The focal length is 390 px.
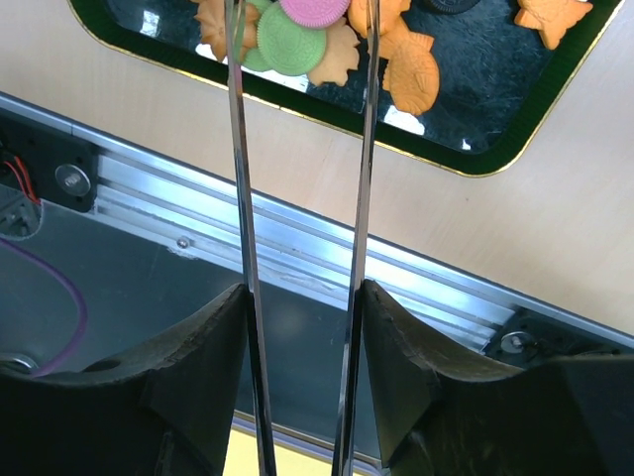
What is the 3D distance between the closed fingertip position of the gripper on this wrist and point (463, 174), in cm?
18.0

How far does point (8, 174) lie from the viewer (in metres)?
0.337

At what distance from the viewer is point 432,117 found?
0.912 feet

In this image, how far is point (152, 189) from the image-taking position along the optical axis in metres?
0.342

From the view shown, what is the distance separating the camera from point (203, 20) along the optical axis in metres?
0.245

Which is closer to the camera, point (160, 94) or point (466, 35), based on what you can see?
point (466, 35)

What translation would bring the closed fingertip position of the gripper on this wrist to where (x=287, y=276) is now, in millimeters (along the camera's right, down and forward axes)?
(-25, 15, 230)

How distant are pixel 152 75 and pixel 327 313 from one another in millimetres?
263

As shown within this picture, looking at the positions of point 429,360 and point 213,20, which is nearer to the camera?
point 429,360

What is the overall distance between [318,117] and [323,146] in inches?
1.41

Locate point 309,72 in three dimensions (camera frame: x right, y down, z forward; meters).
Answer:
(-0.006, -0.108, 0.252)

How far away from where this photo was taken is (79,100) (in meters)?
0.304

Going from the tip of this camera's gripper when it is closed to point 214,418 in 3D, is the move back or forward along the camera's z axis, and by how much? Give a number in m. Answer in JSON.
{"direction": "back", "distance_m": 0.051}

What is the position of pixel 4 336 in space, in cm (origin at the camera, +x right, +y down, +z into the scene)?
(-39.0, 11.8, 47.9)

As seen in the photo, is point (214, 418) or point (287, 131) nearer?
point (214, 418)

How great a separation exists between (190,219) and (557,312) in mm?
357

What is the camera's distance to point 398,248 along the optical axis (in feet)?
1.145

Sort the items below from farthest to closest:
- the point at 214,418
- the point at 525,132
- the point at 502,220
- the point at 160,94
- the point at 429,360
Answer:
the point at 502,220 > the point at 160,94 > the point at 525,132 > the point at 214,418 > the point at 429,360

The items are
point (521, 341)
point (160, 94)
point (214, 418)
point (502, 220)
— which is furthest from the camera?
point (521, 341)

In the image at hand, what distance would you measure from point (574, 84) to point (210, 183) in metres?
0.279

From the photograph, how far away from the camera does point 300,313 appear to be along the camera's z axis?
15.97 inches

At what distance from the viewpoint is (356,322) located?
0.148 meters

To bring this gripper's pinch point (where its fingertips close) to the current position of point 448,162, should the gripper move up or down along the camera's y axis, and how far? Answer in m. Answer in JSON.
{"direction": "up", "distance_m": 0.076}

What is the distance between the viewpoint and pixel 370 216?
33.3 centimetres

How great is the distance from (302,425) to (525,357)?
0.293m

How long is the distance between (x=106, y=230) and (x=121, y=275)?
0.176ft

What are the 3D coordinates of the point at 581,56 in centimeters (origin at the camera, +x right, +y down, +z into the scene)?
(15.6, -11.0, 23.1)
